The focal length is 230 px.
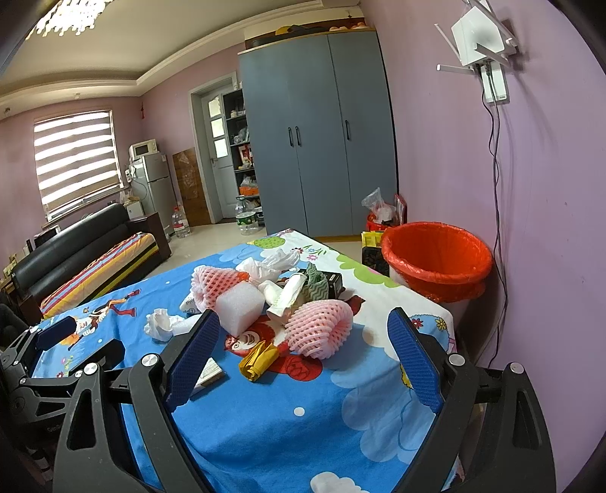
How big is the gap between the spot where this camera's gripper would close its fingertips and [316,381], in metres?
0.19

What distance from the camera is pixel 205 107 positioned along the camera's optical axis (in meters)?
2.83

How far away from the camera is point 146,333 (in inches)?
13.49

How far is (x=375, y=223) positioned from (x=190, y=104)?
120.96 inches

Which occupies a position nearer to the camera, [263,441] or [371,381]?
[263,441]

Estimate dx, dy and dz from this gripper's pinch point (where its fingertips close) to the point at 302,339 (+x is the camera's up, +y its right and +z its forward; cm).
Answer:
(-7.5, -0.4, 14.6)

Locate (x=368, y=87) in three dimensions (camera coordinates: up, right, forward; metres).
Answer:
(1.275, 0.497, 1.462)

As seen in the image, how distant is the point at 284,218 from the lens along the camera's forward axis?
2.11 metres

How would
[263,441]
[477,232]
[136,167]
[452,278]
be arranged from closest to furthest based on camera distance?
[263,441]
[452,278]
[477,232]
[136,167]

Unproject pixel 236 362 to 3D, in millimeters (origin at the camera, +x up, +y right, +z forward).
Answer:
(-166, -101, 305)

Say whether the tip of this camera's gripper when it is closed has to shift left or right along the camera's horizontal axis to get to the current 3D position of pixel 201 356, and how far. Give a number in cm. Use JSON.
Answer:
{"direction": "left", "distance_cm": 4.8}

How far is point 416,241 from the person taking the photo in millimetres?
571

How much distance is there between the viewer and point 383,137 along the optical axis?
162.8 centimetres

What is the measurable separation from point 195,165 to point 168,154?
0.63 metres

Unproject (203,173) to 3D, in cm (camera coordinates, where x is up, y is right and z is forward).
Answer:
(113.1, -149.9, 309.5)

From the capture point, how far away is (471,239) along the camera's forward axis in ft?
1.55

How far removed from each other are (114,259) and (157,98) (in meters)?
2.86

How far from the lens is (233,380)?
273 mm

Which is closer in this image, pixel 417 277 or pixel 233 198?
pixel 417 277

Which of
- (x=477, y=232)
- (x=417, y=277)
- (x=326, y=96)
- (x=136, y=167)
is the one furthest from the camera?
(x=136, y=167)

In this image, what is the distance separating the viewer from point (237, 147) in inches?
100.96

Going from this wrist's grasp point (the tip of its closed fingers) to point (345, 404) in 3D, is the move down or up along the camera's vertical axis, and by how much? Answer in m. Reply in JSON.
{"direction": "down", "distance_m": 0.147}

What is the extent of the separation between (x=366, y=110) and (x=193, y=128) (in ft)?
8.30

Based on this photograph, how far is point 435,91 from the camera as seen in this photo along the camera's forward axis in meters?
0.58

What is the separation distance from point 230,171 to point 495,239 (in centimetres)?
343.6

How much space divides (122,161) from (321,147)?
3.19 m

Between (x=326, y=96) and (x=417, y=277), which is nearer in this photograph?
(x=417, y=277)
